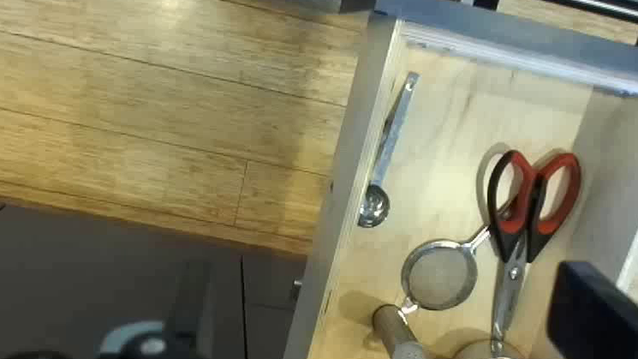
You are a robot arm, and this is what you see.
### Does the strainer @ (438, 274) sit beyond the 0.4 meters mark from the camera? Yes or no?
yes

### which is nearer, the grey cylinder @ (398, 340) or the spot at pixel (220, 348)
Between the grey cylinder @ (398, 340) and the spot at pixel (220, 348), the one that comes first in depth is the grey cylinder @ (398, 340).

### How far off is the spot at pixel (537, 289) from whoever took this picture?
The distance from the camera to the spot at pixel (537, 289) is 0.659 meters.

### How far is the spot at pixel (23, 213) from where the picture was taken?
From the lens, the spot at pixel (23, 213) is about 1.064 meters away.

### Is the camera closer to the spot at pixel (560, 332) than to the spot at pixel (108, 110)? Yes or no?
yes

